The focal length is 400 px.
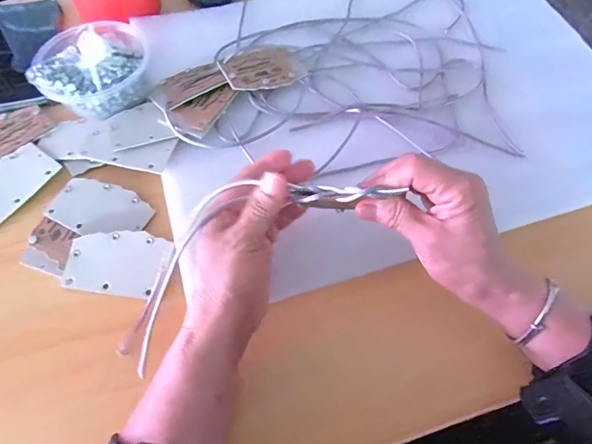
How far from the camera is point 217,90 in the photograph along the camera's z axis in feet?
1.34

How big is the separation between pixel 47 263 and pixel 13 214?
0.214 feet

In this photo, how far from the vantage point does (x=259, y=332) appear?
0.36m

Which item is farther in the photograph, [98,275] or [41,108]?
[41,108]

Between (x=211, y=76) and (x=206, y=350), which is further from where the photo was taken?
(x=211, y=76)

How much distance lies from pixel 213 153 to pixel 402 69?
0.760 ft

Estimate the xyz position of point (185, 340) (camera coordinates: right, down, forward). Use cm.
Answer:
(-7.2, 7.6, 25.7)

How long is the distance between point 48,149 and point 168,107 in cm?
12.4

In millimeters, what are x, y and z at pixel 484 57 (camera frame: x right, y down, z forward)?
(216, -188, 453)

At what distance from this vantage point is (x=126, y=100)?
15.50 inches

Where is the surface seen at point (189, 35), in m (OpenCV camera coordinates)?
(-0.123, -0.217, 0.462)

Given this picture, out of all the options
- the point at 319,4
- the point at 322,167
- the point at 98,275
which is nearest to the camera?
the point at 98,275

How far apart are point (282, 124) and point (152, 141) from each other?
128 mm

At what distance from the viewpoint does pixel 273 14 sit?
473mm

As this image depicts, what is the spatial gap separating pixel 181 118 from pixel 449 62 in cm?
30.0

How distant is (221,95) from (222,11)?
15.1 centimetres

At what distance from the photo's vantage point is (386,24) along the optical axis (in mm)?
473

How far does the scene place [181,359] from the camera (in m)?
0.25

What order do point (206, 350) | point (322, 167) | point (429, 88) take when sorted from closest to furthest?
point (206, 350) → point (322, 167) → point (429, 88)

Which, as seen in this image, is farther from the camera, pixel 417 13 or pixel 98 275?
pixel 417 13

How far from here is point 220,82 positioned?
414mm

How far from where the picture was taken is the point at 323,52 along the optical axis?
444 millimetres

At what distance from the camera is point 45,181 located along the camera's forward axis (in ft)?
1.23
